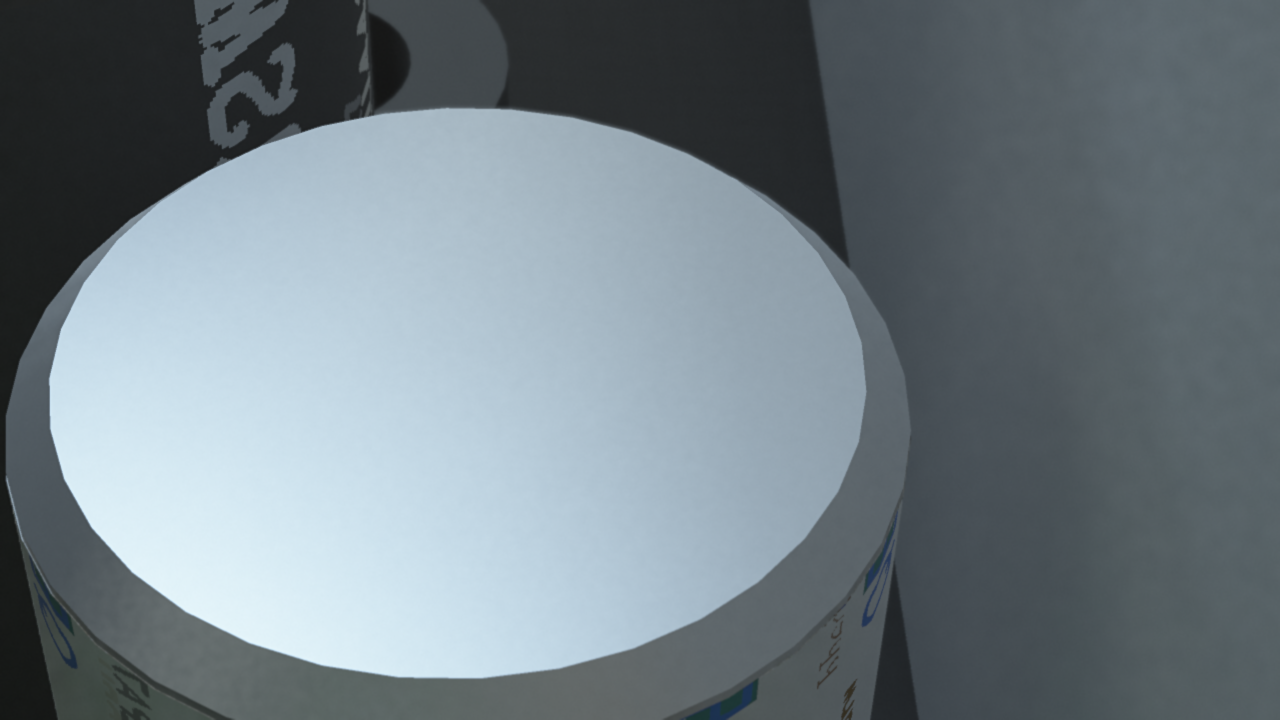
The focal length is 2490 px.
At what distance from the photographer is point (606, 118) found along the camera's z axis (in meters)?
0.402

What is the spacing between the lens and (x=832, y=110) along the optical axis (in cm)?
39.7

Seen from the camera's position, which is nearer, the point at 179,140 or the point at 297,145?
the point at 297,145

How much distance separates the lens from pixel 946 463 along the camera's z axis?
0.966 feet

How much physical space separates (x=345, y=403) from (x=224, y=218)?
2.5 centimetres

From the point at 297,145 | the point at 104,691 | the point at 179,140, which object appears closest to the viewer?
the point at 104,691

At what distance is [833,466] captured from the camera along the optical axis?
196 millimetres

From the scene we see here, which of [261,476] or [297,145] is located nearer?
[261,476]

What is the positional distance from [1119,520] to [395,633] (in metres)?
0.065

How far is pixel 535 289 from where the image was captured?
0.687 ft

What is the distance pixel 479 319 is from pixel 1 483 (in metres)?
0.081

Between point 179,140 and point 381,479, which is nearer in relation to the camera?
point 381,479

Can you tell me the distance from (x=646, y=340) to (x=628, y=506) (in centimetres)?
1.9

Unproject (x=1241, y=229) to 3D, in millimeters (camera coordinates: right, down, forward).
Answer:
(42, -9, 174)

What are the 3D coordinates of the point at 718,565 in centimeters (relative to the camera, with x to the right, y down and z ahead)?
(0.6, 1.5, 18.8)

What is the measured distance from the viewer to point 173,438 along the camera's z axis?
19.6cm

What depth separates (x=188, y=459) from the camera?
19.4cm

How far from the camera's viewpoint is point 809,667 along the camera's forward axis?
0.192 metres

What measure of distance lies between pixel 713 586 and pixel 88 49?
0.279 ft

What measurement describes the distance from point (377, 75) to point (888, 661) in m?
0.134

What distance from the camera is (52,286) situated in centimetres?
24.7

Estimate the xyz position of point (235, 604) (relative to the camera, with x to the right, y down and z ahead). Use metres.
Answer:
(-0.030, 0.018, 0.184)

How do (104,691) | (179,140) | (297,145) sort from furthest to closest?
(179,140) → (297,145) → (104,691)
